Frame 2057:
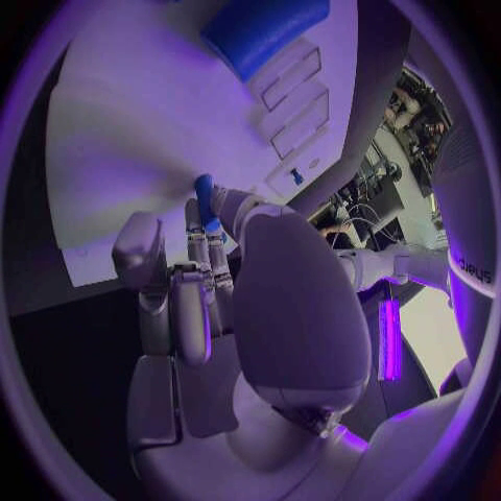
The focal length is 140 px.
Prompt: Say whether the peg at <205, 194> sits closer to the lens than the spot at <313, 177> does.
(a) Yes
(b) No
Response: (a) Yes

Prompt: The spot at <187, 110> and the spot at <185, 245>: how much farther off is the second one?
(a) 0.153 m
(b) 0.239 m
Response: (a) 0.153 m

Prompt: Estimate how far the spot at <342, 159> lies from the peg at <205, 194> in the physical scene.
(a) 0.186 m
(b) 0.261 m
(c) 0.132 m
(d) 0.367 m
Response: (d) 0.367 m

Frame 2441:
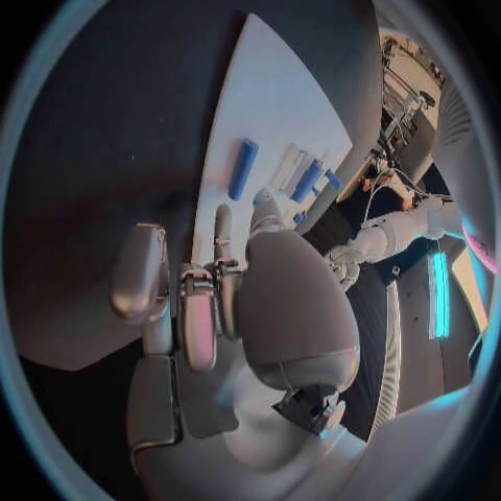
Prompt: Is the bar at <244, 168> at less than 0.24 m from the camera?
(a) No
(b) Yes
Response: (b) Yes

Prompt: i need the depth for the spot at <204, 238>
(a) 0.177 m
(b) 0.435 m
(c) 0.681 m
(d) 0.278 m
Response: (a) 0.177 m

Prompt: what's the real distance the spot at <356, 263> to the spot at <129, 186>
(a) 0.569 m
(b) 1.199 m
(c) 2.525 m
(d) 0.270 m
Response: (a) 0.569 m

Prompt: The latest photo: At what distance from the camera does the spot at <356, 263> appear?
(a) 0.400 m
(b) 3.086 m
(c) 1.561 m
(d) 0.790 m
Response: (a) 0.400 m

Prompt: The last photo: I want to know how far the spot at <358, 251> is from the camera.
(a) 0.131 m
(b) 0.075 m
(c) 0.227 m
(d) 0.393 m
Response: (d) 0.393 m

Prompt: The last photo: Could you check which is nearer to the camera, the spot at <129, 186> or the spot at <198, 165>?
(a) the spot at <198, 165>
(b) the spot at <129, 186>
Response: (b) the spot at <129, 186>

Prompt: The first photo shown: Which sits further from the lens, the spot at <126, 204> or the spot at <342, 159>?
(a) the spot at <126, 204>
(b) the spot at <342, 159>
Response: (b) the spot at <342, 159>

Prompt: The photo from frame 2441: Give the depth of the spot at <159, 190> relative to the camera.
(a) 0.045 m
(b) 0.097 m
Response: (b) 0.097 m

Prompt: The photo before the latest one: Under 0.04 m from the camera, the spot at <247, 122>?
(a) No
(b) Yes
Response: (a) No

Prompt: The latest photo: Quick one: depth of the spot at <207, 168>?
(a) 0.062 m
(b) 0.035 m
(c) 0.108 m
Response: (c) 0.108 m

